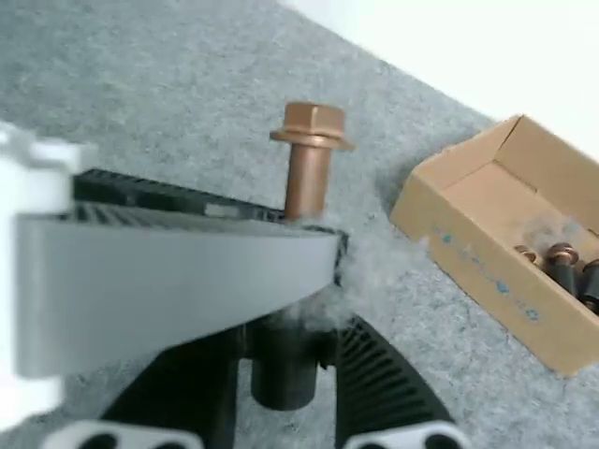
Input: Between the dark sleeve seen at (282, 382) and the spot at pixel (47, 32), which is at greater depth?
Output: The spot at pixel (47, 32).
Input: dist the dark sleeve seen at (282, 382) to the spot at pixel (148, 108)?
Output: 29.7 cm.
Input: Between the spot at pixel (417, 62) and the spot at pixel (500, 166), what's closest to the camera?
Output: The spot at pixel (500, 166).
Input: what is distance of the spot at pixel (223, 116) to the camera
Output: 36.0 cm.
Input: What's the depth of the spot at pixel (462, 266) in this frame?
Output: 27.8 cm.
Input: How far does the camera sit from the spot at pixel (148, 108)?
Output: 34.7 cm.
Input: What distance separates the spot at pixel (510, 51) from the camera?
Output: 41.4 cm.
Input: What is the true 3D distance from the spot at pixel (223, 116) to the spot at pixel (462, 266)?
Output: 22.7 cm.
